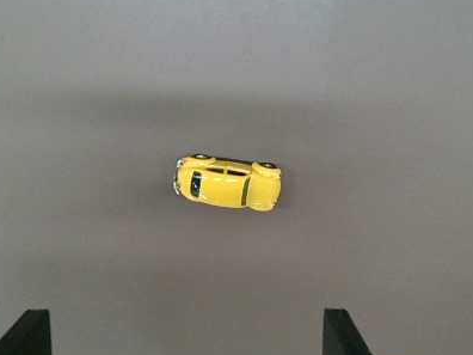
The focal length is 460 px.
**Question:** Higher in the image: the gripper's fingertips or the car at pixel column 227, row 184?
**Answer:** The car at pixel column 227, row 184

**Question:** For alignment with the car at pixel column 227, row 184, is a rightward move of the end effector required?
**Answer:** Yes

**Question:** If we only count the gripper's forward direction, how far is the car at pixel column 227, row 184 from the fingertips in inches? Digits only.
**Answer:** 11.4

